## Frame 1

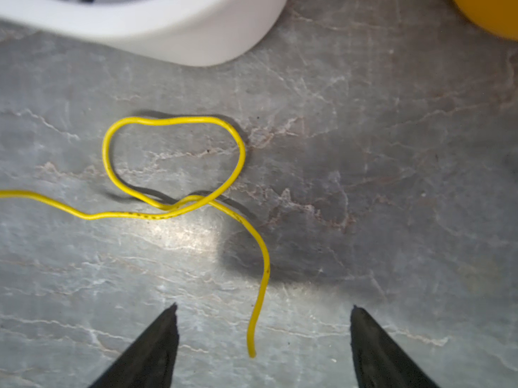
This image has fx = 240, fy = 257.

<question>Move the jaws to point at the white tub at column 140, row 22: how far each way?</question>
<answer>Left 24 mm, then up 94 mm</answer>
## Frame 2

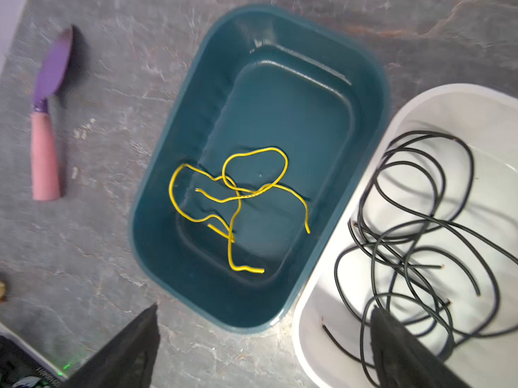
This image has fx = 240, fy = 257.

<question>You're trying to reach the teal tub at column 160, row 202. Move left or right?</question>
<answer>Left</answer>
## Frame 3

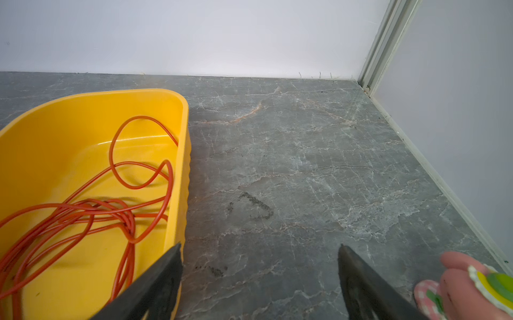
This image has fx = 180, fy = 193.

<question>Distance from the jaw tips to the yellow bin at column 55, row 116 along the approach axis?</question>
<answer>135 mm</answer>
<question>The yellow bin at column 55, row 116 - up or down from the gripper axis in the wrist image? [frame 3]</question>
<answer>Up</answer>
